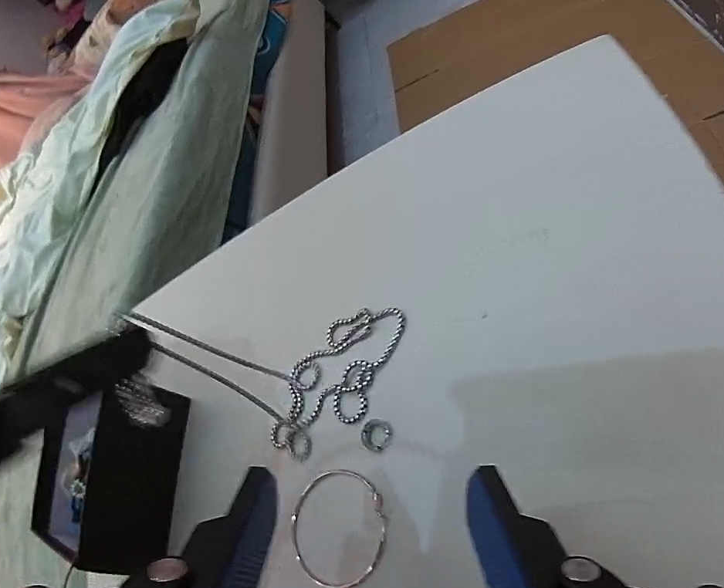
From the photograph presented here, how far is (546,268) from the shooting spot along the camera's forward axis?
17.0cm

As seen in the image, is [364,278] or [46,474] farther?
[46,474]

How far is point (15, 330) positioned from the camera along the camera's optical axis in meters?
0.779

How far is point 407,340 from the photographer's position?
7.79 inches

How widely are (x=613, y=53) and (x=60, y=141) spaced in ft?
4.405

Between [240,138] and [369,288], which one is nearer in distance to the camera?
[369,288]

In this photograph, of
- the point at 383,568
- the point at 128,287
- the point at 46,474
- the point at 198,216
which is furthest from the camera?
the point at 198,216

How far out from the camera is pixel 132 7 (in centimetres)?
139.1

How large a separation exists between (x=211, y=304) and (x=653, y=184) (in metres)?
0.267

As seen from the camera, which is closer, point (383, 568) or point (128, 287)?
point (383, 568)

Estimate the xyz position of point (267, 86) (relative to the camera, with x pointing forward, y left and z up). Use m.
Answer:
(0.887, 0.188, 0.423)

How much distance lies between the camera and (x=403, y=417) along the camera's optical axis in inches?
7.21

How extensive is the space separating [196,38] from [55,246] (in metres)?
0.458

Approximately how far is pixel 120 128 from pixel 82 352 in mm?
712

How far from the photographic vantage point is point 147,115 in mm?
723

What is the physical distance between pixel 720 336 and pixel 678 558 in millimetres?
69

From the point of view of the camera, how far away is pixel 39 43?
175.7 centimetres

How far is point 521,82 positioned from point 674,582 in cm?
22.6

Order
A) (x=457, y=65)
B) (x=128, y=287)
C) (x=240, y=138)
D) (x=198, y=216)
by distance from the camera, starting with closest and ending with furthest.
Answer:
1. (x=128, y=287)
2. (x=198, y=216)
3. (x=240, y=138)
4. (x=457, y=65)

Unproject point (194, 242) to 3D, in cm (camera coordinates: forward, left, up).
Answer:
(55.0, 20.2, 6.6)

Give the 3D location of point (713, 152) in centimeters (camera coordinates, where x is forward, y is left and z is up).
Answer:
(55.7, -52.7, 23.7)

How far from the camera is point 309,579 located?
0.574 ft

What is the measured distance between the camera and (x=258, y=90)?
0.862 metres
